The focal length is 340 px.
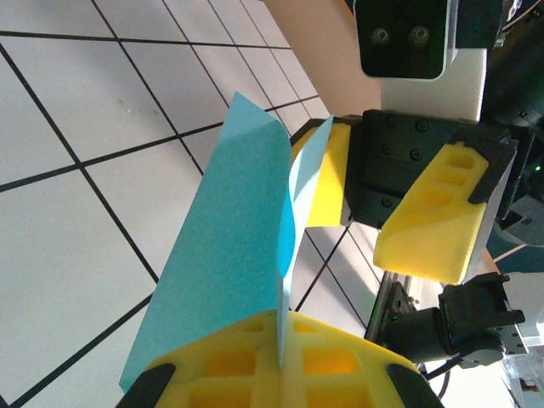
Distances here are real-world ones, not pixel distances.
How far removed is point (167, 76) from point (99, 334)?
0.24 meters

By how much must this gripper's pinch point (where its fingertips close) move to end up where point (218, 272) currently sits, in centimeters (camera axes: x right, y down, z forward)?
(-1.8, -1.3, 1.5)

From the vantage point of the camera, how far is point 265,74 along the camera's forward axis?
49.5 cm

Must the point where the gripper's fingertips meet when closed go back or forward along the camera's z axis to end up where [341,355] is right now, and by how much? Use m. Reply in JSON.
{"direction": "back", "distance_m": 0.023}

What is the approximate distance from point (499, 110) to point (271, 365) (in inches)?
8.62

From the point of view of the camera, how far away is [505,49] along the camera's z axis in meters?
0.20

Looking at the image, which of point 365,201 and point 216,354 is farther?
point 365,201

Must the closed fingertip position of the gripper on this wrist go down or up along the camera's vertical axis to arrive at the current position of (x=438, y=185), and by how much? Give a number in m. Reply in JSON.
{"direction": "up", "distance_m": 0.042}

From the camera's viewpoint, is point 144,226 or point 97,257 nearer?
point 97,257

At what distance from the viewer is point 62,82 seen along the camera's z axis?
239 mm

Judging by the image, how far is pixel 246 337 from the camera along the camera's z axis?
2.96 inches

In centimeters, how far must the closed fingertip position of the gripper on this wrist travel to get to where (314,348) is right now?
2.4

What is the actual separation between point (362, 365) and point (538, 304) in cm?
37.8

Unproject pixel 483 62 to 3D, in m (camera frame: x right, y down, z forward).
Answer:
(0.098, -0.066, 0.153)

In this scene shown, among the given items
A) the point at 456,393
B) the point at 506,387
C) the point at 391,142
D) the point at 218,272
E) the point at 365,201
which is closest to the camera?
the point at 218,272

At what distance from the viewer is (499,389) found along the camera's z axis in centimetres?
71.2

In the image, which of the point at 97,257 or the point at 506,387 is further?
the point at 506,387

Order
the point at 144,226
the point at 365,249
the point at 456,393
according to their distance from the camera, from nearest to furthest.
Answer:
1. the point at 144,226
2. the point at 365,249
3. the point at 456,393

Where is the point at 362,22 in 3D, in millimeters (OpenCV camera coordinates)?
(43, -86, 156)

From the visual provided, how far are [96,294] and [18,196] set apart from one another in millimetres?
71

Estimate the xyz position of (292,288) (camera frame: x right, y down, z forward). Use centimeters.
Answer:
(2.3, 8.3, 33.9)

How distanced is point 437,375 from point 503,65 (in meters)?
0.35

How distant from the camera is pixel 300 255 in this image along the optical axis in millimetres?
373

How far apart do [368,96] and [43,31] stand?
21.26 inches

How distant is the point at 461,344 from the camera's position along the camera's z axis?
36.5 centimetres

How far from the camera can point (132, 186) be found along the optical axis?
24.8 cm

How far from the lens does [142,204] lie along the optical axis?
0.814 feet
